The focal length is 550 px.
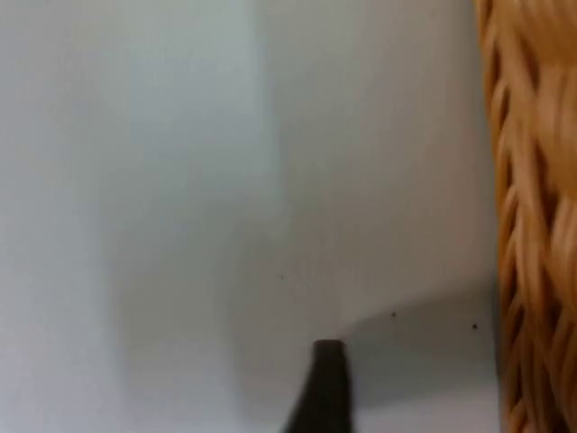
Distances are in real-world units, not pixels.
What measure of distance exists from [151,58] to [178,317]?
0.051m

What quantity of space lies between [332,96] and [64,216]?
0.058 m

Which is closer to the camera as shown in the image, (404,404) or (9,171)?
(9,171)

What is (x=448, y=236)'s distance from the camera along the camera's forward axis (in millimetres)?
124

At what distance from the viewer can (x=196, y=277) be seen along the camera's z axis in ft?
0.368

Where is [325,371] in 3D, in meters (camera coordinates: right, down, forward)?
(0.008, 0.033, 0.126)

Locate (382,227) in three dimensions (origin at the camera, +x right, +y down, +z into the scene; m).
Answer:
(0.020, 0.000, 0.121)

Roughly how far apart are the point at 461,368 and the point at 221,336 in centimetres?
5.6

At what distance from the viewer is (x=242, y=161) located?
0.112 meters

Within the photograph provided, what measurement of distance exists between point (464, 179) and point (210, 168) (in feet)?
0.182

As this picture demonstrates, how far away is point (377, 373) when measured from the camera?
0.125m

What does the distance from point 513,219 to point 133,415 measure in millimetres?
86

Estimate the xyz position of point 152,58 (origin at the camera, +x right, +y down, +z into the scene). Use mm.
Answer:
(-26, -32, 105)

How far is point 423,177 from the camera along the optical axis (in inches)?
4.78

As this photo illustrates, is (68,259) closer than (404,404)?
Yes

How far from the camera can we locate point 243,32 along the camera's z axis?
0.108 meters

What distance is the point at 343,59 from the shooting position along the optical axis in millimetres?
114

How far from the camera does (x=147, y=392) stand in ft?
0.371

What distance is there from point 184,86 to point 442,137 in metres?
0.055

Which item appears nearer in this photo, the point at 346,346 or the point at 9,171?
the point at 9,171

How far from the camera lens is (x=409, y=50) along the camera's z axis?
117 mm
